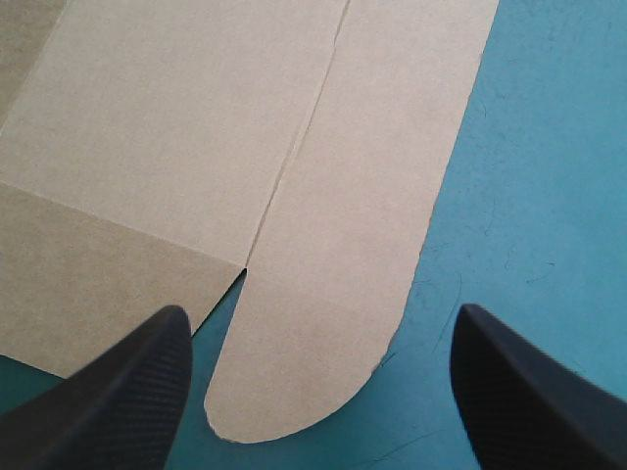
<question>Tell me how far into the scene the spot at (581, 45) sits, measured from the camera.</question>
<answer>34cm</answer>
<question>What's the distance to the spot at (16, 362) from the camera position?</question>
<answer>29cm</answer>
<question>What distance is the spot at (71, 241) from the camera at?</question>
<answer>31cm</answer>
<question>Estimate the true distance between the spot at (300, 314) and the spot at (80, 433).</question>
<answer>23cm</answer>
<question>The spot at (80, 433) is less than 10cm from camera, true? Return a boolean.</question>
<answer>true</answer>
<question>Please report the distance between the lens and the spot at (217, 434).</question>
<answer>28cm</answer>
